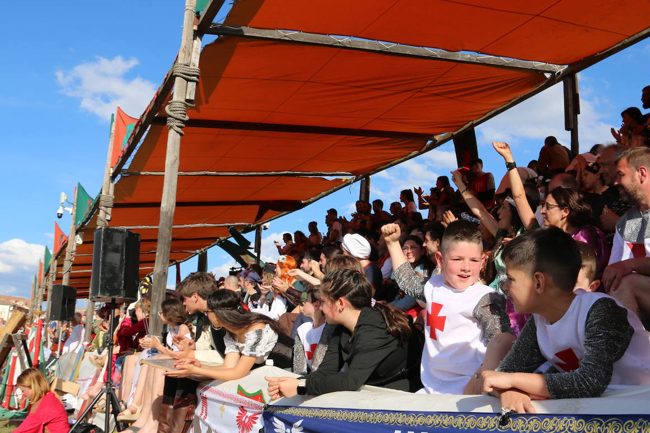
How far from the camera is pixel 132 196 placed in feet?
37.1

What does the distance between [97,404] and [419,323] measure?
5.84 m

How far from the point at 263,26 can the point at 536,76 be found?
3018 millimetres

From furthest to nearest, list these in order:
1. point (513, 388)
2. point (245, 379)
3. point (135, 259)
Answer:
1. point (135, 259)
2. point (245, 379)
3. point (513, 388)

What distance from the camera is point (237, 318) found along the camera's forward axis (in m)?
5.00

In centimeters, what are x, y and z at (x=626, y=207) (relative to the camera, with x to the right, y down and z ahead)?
(192, -6, 385)

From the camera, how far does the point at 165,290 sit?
20.7 ft

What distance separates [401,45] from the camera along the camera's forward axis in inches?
224

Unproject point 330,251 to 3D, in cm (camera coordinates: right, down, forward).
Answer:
(5, 35, 605)

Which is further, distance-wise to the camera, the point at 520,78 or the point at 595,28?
the point at 520,78

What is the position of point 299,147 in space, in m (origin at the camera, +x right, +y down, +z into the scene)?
(-0.35, -0.96, 8.52)

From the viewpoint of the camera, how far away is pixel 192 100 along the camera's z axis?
5.94 m

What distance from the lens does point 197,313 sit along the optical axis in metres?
7.13

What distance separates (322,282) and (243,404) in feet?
3.53

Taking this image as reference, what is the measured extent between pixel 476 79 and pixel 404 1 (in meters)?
1.76

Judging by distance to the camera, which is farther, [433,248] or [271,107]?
[271,107]

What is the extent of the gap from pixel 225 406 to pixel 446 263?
2.07 m

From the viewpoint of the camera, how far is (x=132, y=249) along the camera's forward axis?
7.74 m

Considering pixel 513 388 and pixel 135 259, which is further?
pixel 135 259

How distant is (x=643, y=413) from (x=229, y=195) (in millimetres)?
10587

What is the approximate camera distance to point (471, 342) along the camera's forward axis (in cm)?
318

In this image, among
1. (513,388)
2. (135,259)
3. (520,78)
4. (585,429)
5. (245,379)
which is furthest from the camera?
(135,259)

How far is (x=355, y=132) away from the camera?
312 inches
